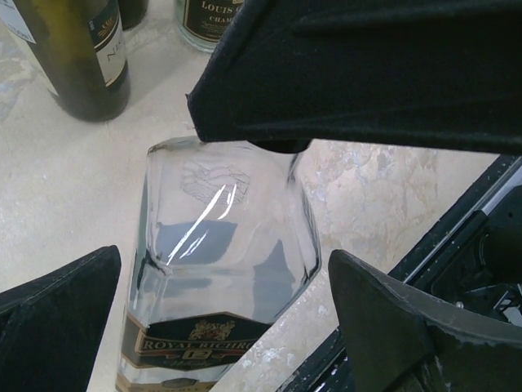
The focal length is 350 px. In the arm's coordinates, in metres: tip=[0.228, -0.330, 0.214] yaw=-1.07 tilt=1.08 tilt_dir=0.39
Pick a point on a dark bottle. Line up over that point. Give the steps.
Dark bottle: at (131, 20)
Where the gripper would land: (223, 255)
Error right in the picture ~ -0.070 m
Error up in the picture ~ 0.248 m
Picture right, in the arm's axes = (cos(yaw), sin(yaw)) = (cos(-1.07), sin(-1.07)) = (0.480, -0.877)
Picture up, in the arm's axes = (-sin(yaw), cos(yaw)) = (0.877, 0.480)
Move = error right * picture right + error up * picture up = -0.070 * (0.480, -0.877) + 0.248 * (0.877, 0.480) = (0.184, 0.180) m
New position = tip + move = (0.228, -0.330) + (0.184, 0.180) = (0.412, -0.150) m
Length of the move = sqrt(0.184**2 + 0.180**2) = 0.257 m
Lined up before moving (within 0.02 m)? 0.257 >= 0.02, so no
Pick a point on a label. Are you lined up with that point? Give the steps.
Label: at (201, 342)
Where the gripper would land: (223, 255)
Error right in the picture ~ -0.007 m
Error up in the picture ~ -0.036 m
Picture right, in the arm's axes = (cos(yaw), sin(yaw)) = (cos(-1.07), sin(-1.07)) = (0.480, -0.877)
Picture up, in the arm's axes = (-sin(yaw), cos(yaw)) = (0.877, 0.480)
Move = error right * picture right + error up * picture up = -0.007 * (0.480, -0.877) + (-0.036) * (0.877, 0.480) = (-0.035, -0.011) m
New position = tip + move = (0.228, -0.330) + (-0.035, -0.011) = (0.193, -0.341) m
Length of the move = sqrt((-0.035)**2 + (-0.011)**2) = 0.037 m
Lined up (within 0.02 m)? 0.037 >= 0.02, so no
